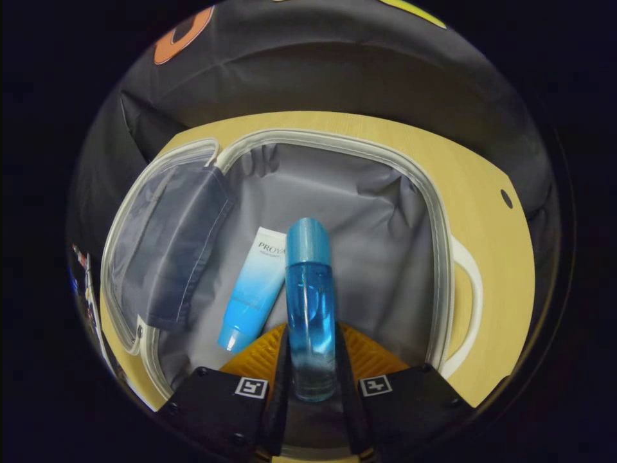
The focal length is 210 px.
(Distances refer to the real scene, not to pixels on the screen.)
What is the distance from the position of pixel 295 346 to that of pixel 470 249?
0.876ft

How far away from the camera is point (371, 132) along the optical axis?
1.217 ft

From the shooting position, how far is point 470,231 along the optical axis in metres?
0.241

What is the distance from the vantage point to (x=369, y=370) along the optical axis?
2.84 inches

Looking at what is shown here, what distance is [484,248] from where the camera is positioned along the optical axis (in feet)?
0.737

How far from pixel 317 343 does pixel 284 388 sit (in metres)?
0.039

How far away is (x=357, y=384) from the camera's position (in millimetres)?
65

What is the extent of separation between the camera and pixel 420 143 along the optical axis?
0.350m

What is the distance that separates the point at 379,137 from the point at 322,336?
40.2cm

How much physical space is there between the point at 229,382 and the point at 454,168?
1.466ft

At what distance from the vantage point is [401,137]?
14.15 inches

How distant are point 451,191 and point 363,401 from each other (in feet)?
1.132

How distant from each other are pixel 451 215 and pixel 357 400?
0.981 feet

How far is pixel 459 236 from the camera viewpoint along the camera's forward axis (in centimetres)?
23.8

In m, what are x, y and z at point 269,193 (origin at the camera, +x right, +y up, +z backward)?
(-0.050, 0.058, -0.269)

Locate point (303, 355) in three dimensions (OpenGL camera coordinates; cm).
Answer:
(-0.3, -7.6, -9.6)

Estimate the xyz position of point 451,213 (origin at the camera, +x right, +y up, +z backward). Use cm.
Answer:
(21.0, 3.6, -25.9)

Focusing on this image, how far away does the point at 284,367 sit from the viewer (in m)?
0.079
